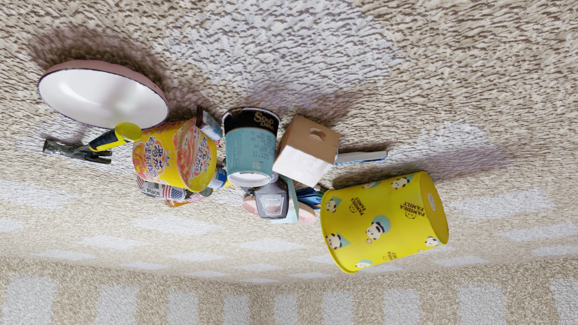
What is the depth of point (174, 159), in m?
0.720
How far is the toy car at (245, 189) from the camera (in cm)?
96.3
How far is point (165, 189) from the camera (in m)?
0.968
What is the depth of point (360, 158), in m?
0.891
